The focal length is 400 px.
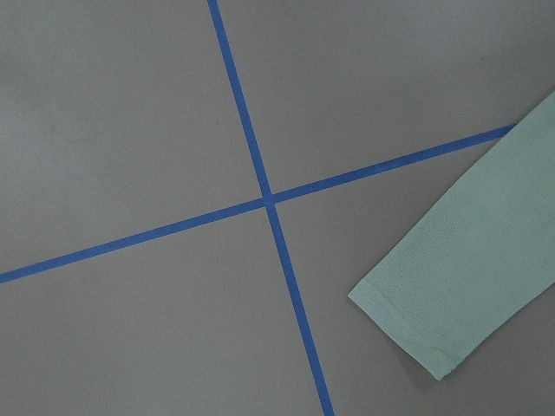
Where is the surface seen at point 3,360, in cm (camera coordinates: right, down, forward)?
(-29.3, 16.0, 42.7)

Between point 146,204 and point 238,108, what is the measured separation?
142 mm

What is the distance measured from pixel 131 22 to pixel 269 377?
16.30 inches

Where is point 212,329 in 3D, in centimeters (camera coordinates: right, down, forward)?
(-6.8, 12.3, 41.5)

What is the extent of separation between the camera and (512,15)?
1.394 ft

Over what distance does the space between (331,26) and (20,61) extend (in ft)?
1.167

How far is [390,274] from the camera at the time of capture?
406mm

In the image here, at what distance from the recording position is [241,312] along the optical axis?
414 mm

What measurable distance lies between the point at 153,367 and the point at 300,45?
1.228 feet

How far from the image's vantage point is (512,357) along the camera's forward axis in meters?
0.391

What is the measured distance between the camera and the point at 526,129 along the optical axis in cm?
41.0

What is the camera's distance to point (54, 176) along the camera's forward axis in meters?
0.443

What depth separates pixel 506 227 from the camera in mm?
403

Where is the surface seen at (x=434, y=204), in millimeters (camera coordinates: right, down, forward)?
(159, -6, 412)

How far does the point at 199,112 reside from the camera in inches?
17.26

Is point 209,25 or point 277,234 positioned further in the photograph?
point 209,25

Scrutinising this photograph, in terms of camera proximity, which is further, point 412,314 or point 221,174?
point 221,174

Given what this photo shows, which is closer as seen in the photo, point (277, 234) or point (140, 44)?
point (277, 234)

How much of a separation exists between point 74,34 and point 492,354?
1.845ft

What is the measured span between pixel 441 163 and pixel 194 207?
0.261 m

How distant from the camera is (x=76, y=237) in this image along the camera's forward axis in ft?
1.425
